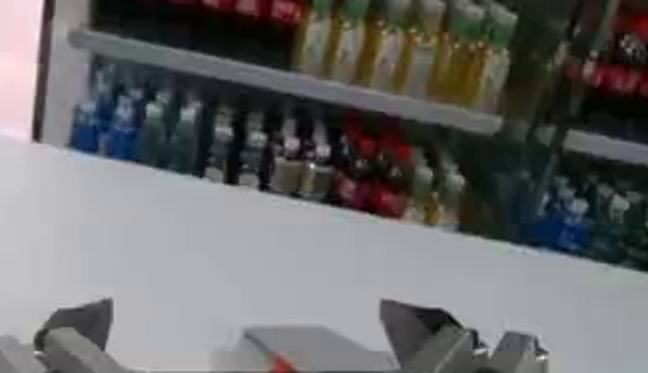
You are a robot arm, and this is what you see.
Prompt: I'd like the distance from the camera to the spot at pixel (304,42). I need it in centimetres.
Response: It's 131.8 cm away.

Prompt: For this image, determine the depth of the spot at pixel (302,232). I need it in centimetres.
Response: Somewhere near 57.1 cm.

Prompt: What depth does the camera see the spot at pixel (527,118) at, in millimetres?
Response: 1316 mm.

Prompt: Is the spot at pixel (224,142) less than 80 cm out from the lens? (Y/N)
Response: N

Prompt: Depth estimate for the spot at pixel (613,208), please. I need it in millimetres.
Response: That's 1492 mm.

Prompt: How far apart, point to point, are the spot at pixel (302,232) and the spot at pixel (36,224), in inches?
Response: Looks like 8.7 in.

